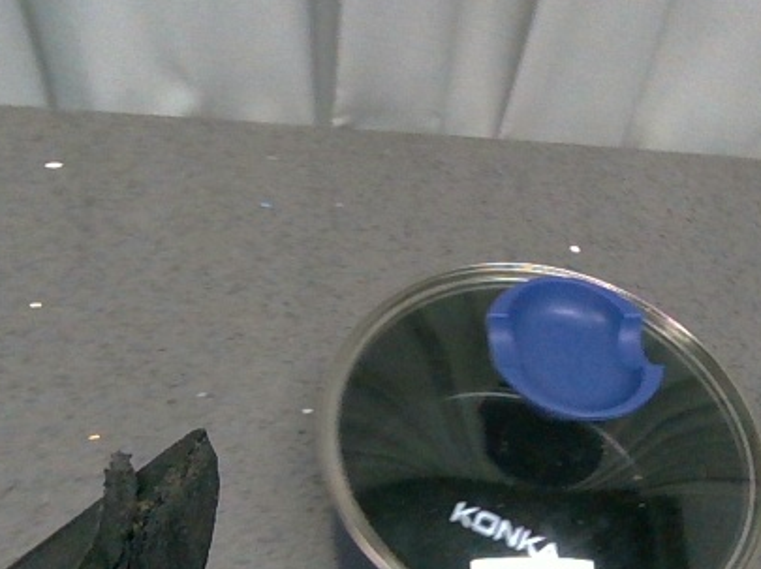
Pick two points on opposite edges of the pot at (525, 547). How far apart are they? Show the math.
True size ≈ 15.2 cm
Edge pixels: (320, 441), (743, 566)
Size in pixels = √((743 − 320)² + (566 − 441)²) = 441 px
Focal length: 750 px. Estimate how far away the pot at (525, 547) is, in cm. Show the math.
Depth = focal length × true size ÷ size in pixels = 750 × 15.2 ÷ 441 = 25.9 cm
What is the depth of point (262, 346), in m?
0.40
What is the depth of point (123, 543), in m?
0.08
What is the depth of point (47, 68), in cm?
51.1
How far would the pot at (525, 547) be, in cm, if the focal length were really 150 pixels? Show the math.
Depth = focal length × true size ÷ size in pixels = 150 × 15.2 ÷ 441 = 5.2 cm
